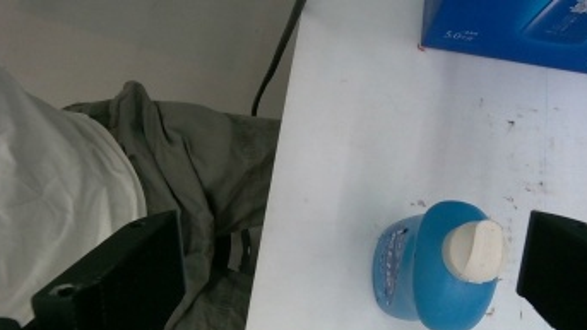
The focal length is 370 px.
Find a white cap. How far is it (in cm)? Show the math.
Position in the image: (474, 241)
Opposite edges: (470, 222), (476, 283)
Size in pixels = sqrt((476 - 470)^2 + (283 - 222)^2) = 61 px
True size ≈ 3.3 cm
Distance = focal length * true size / size in pixels = 370 * 3.3 / 61 = 20.0 cm
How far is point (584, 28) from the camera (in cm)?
36.9
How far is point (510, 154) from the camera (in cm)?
41.5
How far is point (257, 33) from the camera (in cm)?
117.9
